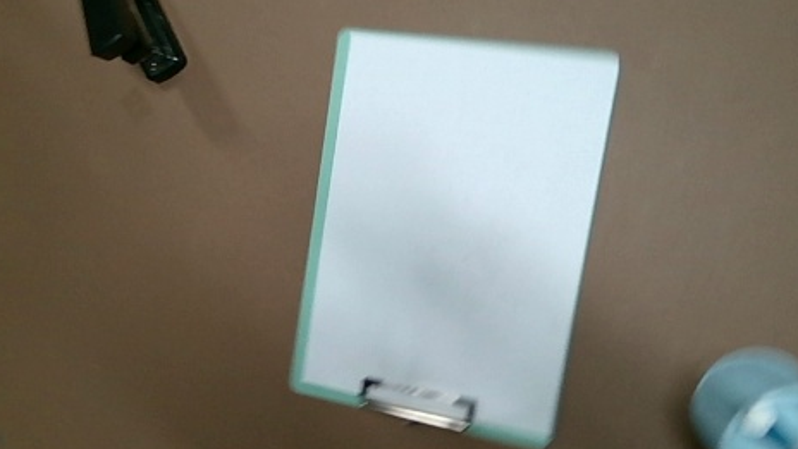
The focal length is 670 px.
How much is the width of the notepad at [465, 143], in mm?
About 221 millimeters
